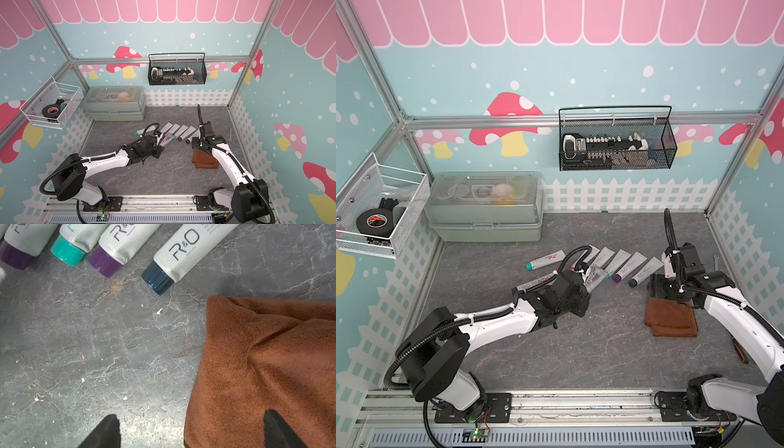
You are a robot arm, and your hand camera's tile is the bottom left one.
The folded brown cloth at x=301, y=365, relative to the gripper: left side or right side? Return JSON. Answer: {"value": "right"}
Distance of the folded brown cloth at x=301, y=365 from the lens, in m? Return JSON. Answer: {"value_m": 0.173}
